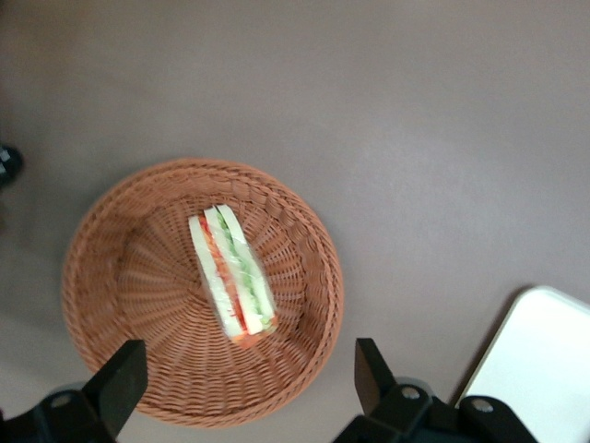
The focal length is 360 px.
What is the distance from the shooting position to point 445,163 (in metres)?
0.421

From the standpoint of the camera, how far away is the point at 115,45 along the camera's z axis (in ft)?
1.280

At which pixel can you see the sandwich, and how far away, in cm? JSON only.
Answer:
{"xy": [231, 271], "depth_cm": 32.9}

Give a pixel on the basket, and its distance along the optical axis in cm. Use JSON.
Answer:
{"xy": [121, 239], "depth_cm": 39.6}

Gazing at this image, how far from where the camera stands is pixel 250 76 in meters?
0.400

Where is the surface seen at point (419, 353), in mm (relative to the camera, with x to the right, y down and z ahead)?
(155, 161, 451)

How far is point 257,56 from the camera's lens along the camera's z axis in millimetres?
398

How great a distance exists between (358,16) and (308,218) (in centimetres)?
23.5

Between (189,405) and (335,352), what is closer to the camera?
(189,405)

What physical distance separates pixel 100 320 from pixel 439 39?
49.4cm

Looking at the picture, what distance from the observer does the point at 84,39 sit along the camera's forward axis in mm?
388

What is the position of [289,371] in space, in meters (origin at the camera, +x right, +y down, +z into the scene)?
(-0.010, 0.164, 0.404)

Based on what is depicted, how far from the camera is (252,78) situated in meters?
0.400

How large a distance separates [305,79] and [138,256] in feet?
0.906

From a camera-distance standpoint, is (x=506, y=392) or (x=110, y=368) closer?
(x=110, y=368)

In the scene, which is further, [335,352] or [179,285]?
[335,352]

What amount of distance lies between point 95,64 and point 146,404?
0.379 meters

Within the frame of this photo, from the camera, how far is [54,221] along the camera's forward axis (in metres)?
0.411

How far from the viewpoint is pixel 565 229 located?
438mm
